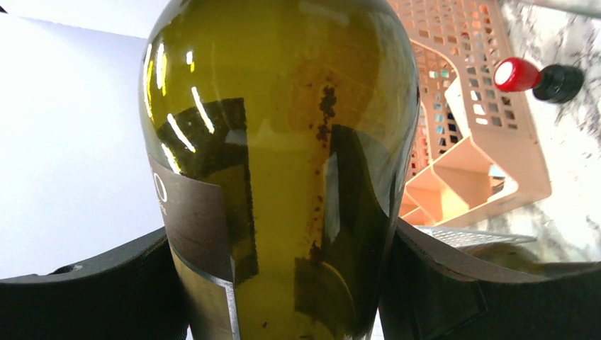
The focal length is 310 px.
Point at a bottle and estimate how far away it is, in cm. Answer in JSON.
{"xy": [281, 92], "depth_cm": 5.8}
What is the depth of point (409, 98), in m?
0.07
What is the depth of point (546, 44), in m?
0.36
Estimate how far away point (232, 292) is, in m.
0.07
